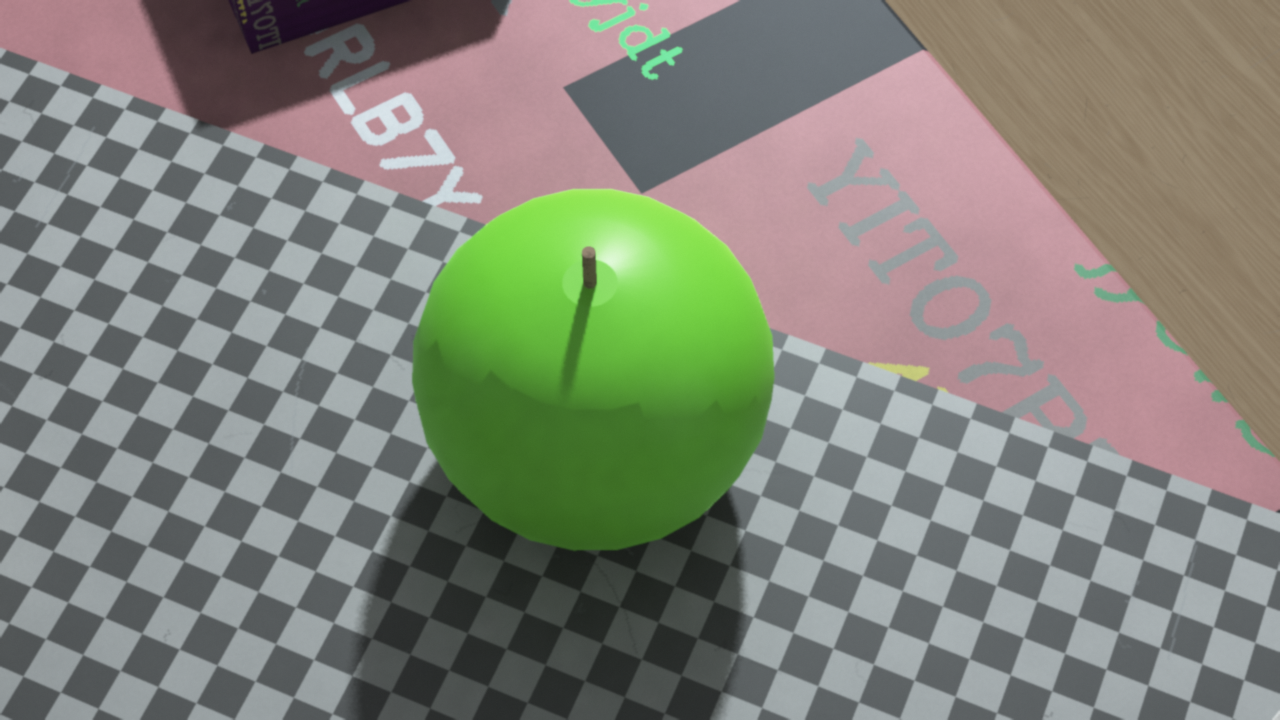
**Any idea how far the point at (829, 115) is from the point at (514, 383)? Answer in centimetres. Round it.**
13

**Is the point at (1235, 341) set back farther from the camera than the point at (159, 192)?**
yes

**How far back is the point at (821, 387) relative to the point at (514, 383), as seen by the camera? Answer in centimetres. Round it.**
7

**Find the distance between the point at (1118, 509) and the camera. Answer in centimetres. Round it.**
41

**the camera and the point at (646, 221) less than 80 centimeters apart?**
yes

**Measure how far the point at (646, 221) and the point at (1235, 341) are from each other. Answer in centimetres. Round it.**
84

